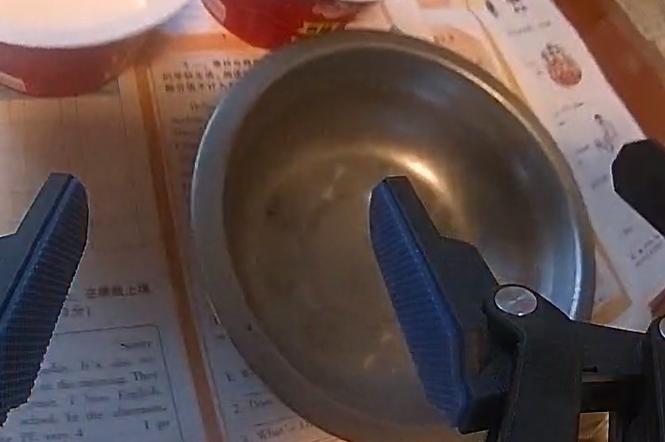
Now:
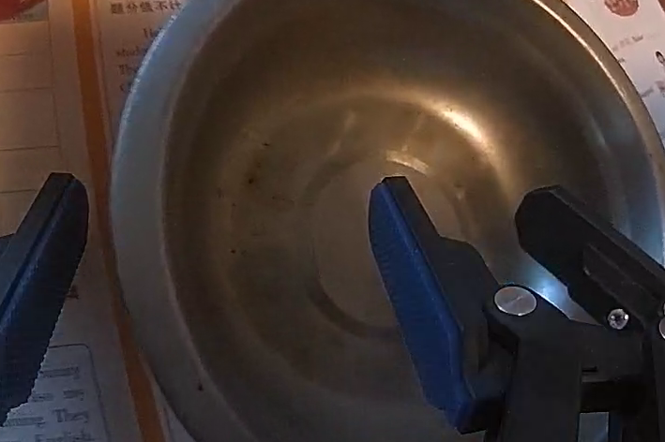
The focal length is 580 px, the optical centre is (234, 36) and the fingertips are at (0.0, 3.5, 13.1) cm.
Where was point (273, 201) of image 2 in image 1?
[285, 226]
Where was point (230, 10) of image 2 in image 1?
[259, 96]
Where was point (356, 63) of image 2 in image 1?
[345, 129]
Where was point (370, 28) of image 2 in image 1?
[355, 104]
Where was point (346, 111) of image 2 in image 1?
[337, 165]
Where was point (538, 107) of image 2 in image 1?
[485, 164]
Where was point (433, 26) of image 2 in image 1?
[402, 103]
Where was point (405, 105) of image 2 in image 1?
[381, 160]
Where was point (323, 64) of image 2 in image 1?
[320, 130]
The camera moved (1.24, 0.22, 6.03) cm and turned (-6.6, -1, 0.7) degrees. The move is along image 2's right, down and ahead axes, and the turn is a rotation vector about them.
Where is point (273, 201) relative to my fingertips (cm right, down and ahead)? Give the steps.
Same point in image 1: (285, 226)
Lens distortion: too large to triangulate
Depth ≈ 14.0 cm
Right of the camera = (x − centre x) × depth / focal length = (273 − 234) × 14.0 / 580 = 0.9 cm
Down from the camera = (y − centre y) × depth / focal length = (201 − 36) × 14.0 / 580 = 4.0 cm
Offset = (right, down, depth) − fingertips = (0.9, 4.0, 14.0) − (0.0, 3.5, 13.1) = (0.9, 0.5, 0.9) cm
Would closing now pinch that exact spot? maybe
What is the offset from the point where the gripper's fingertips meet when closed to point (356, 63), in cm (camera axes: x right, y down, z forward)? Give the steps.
Same point in image 1: (345, 129)
Lens distortion: small
Without the rotation = (345, 129) rotated by (6.6, 1, -0.7) degrees = (355, 60)
Parallax in y = 60 − 63 = -3 px, too small to triangulate
Depth ≈ 15.2 cm
Right of the camera = (x − centre x) × depth / focal length = (356 − 234) × 15.2 / 580 = 3.2 cm
Down from the camera = (y − centre y) × depth / focal length = (63 − 36) × 15.2 / 580 = 0.7 cm
Offset = (right, down, depth) − fingertips = (3.2, 0.7, 15.2) − (0.0, 3.5, 13.1) = (3.2, -2.8, 2.1) cm
Would closing now pinch that exact spot? no
